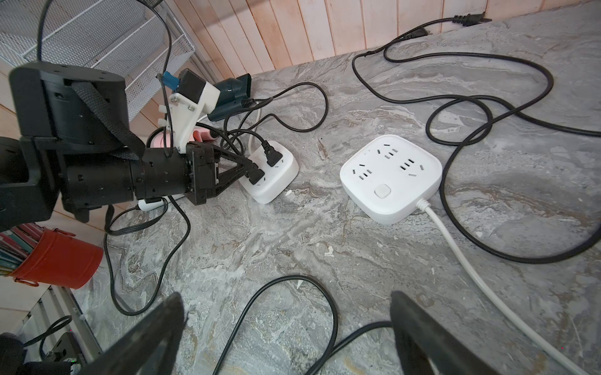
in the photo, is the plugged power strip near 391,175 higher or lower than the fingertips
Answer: In the photo, the plugged power strip near 391,175 appears higher than the fingertips.
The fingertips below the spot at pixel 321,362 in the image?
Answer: No.
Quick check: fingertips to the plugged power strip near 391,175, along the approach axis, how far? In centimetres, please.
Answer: Looks like 17.7 centimetres.
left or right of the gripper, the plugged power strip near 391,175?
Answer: Looks like right.
